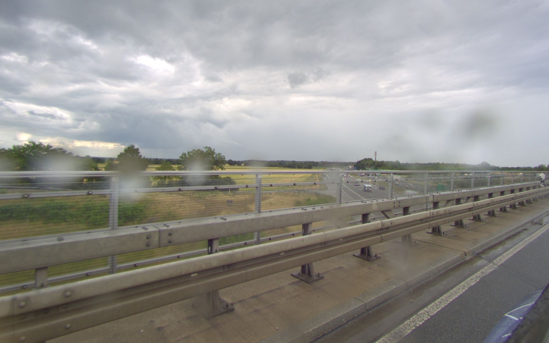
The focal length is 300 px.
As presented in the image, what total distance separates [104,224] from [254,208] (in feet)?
96.3

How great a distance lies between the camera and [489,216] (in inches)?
335

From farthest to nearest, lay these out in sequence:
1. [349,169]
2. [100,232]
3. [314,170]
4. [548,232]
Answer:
[100,232] → [548,232] → [349,169] → [314,170]

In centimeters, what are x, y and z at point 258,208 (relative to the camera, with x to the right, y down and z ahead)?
(-318, 707, 6011)

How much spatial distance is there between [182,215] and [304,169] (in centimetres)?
5425

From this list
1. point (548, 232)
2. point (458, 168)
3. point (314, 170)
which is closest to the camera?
point (314, 170)

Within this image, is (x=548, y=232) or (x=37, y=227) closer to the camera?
(x=548, y=232)

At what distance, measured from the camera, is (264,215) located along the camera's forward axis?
54684 mm

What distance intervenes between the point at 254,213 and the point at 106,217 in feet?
100

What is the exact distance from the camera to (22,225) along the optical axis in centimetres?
5655

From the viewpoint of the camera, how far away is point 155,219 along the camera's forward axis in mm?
56605

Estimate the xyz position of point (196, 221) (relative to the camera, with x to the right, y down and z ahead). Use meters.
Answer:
(-13.54, 8.41, 52.66)

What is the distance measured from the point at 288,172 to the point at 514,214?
819 centimetres

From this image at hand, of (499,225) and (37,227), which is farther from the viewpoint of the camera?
(37,227)

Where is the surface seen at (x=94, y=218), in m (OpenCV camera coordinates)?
(-35.50, 8.95, 59.78)

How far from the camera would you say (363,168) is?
247 inches

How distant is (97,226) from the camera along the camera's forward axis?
58.2 metres

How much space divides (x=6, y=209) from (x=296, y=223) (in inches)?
2365

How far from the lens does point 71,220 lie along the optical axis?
2366 inches

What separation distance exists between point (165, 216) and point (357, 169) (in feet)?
182

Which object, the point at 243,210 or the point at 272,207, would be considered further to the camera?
the point at 272,207

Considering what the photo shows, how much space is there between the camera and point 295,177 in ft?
16.3

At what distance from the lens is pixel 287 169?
488 centimetres
